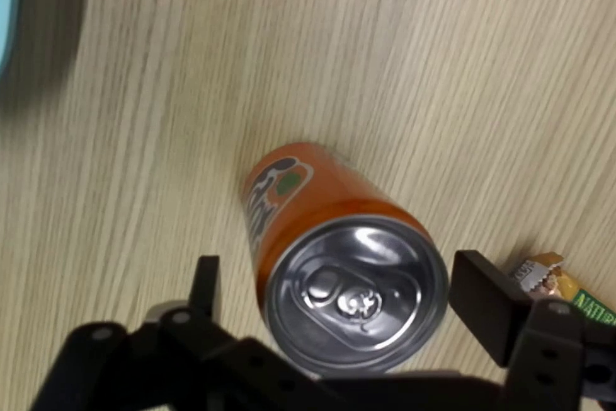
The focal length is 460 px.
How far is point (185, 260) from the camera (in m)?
0.239
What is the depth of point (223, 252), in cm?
23.9
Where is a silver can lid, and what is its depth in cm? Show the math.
Location: (357, 285)
Edges: (278, 343), (435, 248)
Span in pixels = √((435 - 278)² + (343 - 248)²) = 184 px
Real span ≈ 5.6 cm
Depth = focal length · real span / span in pixels = 460 · 5.6 / 184 = 14.0 cm
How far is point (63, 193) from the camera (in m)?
0.224
